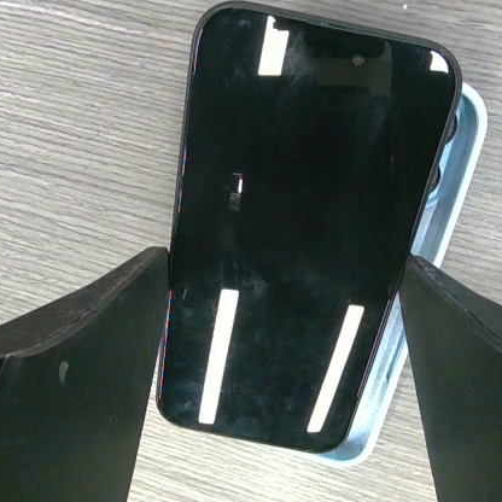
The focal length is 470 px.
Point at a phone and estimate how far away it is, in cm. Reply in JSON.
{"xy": [319, 122], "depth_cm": 12.9}
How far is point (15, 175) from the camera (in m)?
0.19
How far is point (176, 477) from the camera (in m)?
0.22
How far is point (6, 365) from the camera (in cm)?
6.5
